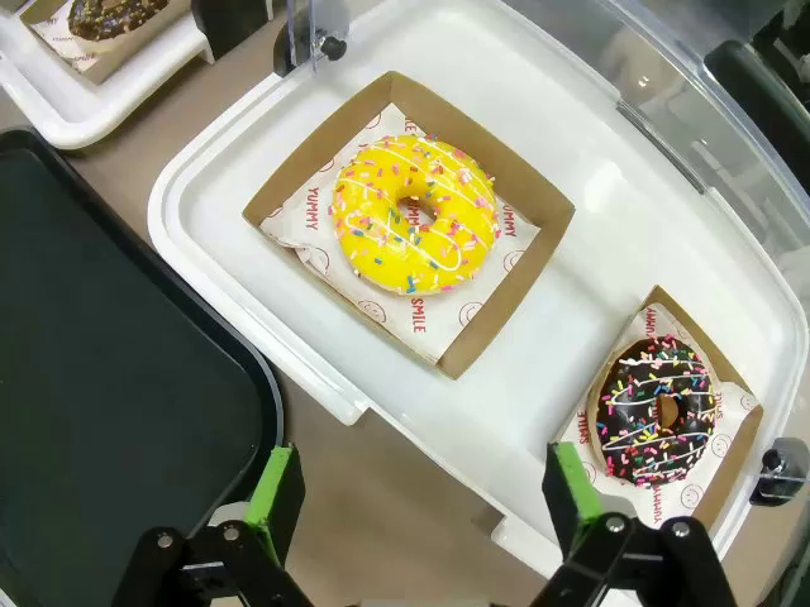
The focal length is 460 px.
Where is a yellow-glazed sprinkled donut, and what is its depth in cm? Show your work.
Position in the image: (403, 258)
Edge pixels: (336, 227), (493, 200)
Size in the image = √((493 − 336)² + (227 − 200)²) = 159 px
Real size ≈ 8.6 cm
Distance = focal length × real size ÷ size in the image = 460 × 8.6 ÷ 159 = 24.9 cm
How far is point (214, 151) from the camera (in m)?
0.24
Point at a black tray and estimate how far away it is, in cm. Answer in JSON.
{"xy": [142, 417], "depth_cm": 23.1}
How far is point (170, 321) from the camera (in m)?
0.24
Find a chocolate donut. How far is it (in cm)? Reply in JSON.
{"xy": [656, 407], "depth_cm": 23.4}
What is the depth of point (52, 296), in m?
0.23
